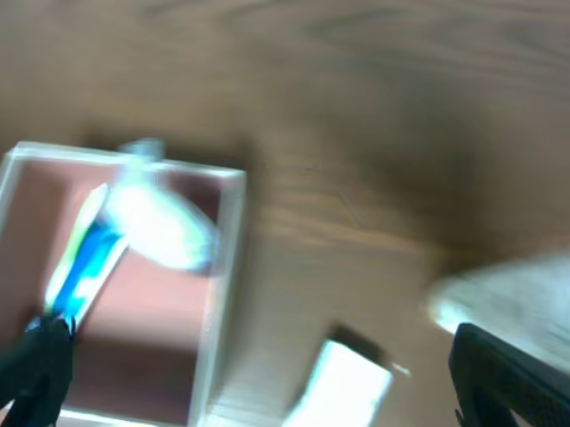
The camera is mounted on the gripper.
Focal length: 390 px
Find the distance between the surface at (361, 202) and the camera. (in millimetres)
about 396 millimetres
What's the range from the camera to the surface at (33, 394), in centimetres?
about 8.1 centimetres
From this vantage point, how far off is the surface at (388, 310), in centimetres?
about 37.0 centimetres
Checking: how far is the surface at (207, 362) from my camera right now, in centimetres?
about 27.7 centimetres
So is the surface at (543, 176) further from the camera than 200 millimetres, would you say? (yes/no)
yes
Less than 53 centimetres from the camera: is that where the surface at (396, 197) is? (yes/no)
yes
